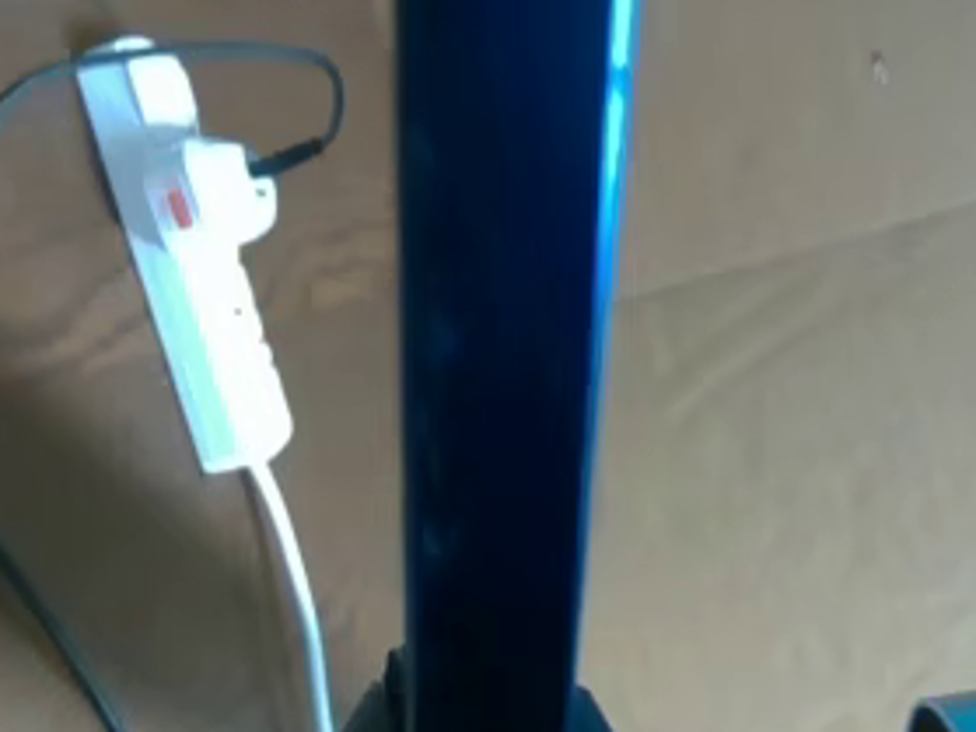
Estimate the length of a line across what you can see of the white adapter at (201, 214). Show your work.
Actual size ≈ 19.7 cm
Endpoints: (151, 59), (279, 452)
Size in the image = √((279 - 151)² + (452 - 59)²) = 413 px
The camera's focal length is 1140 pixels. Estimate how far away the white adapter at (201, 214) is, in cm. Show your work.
Distance from the camera = focal length · actual size / size in the image = 1140 · 19.7 / 413 = 54.4 cm
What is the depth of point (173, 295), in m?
0.530
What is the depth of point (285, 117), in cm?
74.3
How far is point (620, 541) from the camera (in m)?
0.948
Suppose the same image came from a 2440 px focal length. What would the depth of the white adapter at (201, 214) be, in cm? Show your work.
Distance from the camera = focal length · actual size / size in the image = 2440 · 19.7 / 413 = 116.4 cm
